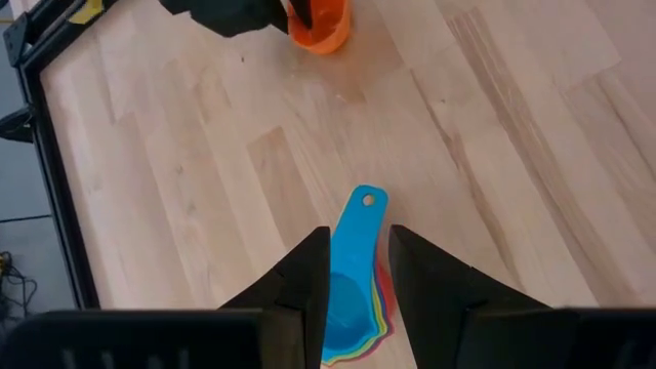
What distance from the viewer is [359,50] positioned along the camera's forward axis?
1.067 feet

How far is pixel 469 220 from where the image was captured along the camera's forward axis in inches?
11.13

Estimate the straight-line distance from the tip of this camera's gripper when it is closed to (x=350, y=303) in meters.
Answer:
0.167

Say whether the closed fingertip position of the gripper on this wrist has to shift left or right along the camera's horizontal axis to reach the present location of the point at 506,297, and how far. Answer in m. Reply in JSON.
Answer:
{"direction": "right", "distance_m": 0.023}

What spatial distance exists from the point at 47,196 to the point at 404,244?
0.567 meters

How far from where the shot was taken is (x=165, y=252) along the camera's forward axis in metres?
0.409

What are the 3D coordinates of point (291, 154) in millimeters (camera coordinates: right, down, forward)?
(-41, -35, 349)

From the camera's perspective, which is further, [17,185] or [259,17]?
[17,185]

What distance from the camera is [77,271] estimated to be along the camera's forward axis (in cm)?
44.7

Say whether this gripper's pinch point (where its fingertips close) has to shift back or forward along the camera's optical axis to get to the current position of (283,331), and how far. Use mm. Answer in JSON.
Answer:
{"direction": "back", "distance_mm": 63}

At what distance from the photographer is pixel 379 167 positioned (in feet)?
1.028

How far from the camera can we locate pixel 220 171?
0.382 metres

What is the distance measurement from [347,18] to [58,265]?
0.492 metres

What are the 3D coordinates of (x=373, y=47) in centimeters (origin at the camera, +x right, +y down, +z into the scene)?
(4.2, -13.6, 32.0)

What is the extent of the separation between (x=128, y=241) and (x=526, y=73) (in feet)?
1.597

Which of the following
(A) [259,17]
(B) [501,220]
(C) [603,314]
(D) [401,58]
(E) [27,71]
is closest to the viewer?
(C) [603,314]

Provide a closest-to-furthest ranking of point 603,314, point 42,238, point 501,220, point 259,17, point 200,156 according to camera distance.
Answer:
point 603,314 < point 259,17 < point 501,220 < point 200,156 < point 42,238

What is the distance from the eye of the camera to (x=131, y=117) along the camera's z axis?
0.440 meters

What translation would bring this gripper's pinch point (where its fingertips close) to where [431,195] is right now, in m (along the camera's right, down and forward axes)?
(0.079, -0.012, 0.186)

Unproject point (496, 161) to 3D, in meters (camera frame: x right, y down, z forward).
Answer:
(0.139, -0.022, 0.277)

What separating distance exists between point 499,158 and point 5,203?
286.4 centimetres

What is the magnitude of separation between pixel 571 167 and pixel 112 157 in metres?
0.526

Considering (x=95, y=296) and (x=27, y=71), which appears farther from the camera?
(x=27, y=71)

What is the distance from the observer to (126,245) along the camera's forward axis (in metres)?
0.435

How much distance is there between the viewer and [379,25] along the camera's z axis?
0.319 meters
